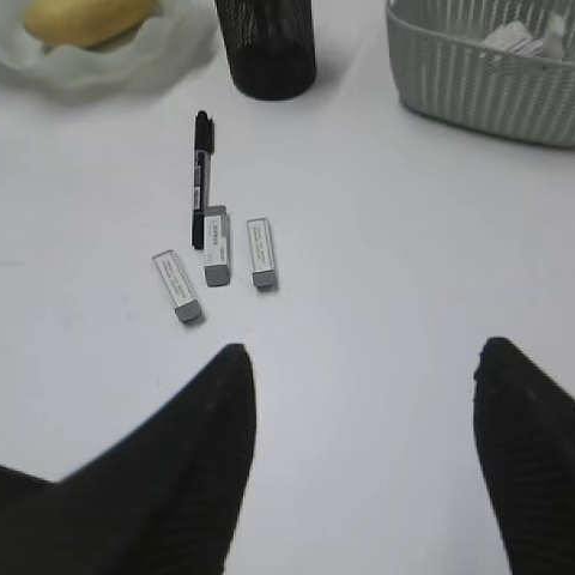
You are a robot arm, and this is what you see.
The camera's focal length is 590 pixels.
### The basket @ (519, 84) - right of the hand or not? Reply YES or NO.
YES.

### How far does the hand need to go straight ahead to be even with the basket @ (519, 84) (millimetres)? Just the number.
345

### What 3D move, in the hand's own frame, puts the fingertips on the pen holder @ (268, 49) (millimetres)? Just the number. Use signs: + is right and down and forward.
[-70, -35, 401]

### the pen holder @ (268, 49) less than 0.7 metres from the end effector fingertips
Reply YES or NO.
YES.

